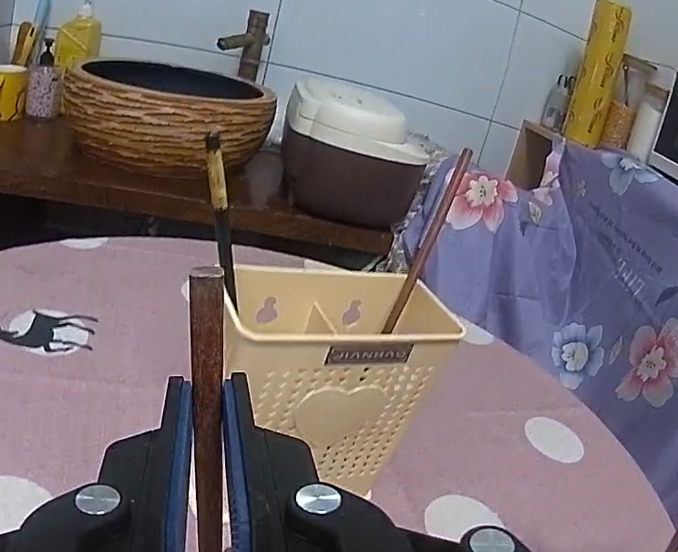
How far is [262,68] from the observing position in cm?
119.0

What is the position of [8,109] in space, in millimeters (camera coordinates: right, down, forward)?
(-635, -329, 922)

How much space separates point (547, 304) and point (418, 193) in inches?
13.42

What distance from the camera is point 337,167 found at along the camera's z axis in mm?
828

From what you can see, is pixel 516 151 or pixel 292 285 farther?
pixel 516 151

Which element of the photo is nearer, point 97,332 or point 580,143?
point 97,332

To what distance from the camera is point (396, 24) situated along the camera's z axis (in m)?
1.213

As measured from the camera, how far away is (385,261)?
0.939 meters

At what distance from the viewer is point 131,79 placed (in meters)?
1.013

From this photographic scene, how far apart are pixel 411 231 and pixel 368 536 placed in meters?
0.882

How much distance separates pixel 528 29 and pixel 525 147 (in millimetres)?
306

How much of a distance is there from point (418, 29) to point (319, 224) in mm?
651

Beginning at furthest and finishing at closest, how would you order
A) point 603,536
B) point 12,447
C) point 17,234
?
point 17,234
point 603,536
point 12,447

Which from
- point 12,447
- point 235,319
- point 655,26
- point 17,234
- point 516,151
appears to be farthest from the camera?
point 516,151

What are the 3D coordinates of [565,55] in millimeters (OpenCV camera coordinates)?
(640, -568, 1344)

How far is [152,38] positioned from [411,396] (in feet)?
3.460

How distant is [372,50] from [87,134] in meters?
0.708

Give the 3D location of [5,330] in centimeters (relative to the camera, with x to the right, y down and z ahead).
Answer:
(-28.5, 5.1, 42.0)

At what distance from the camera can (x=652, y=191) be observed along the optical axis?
0.970 m

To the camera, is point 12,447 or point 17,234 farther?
point 17,234

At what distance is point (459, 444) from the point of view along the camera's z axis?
0.481 m

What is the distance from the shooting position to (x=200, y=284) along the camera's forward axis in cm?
10.5

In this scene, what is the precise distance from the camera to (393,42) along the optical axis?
1233 mm
